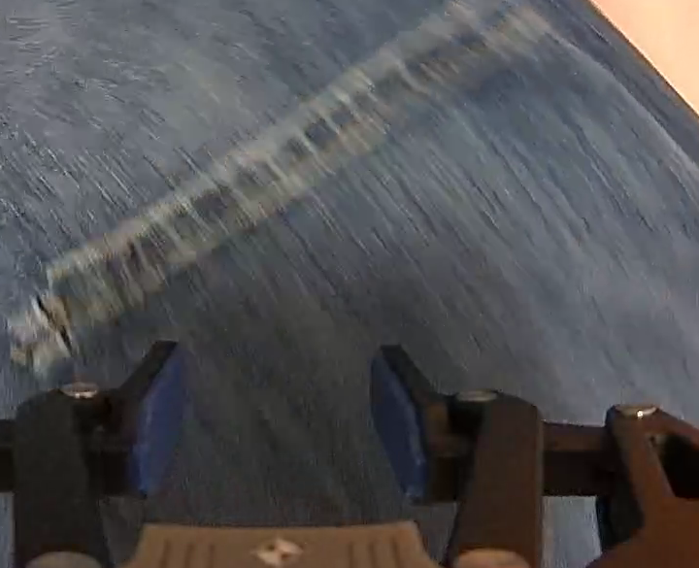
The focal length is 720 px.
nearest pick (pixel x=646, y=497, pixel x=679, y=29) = pixel x=646, y=497
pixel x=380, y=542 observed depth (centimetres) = 6.4
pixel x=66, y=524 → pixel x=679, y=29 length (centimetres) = 25.4
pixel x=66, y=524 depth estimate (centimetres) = 6.4
